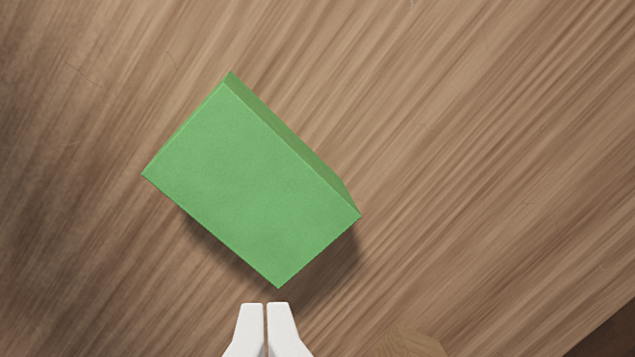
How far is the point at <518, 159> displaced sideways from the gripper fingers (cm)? 17.2 cm right, more or less.
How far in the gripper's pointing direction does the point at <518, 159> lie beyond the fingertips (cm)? 17.5 cm forward.
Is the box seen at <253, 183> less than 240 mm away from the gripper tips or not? Yep
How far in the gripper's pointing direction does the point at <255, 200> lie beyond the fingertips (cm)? Approximately 11.1 cm.
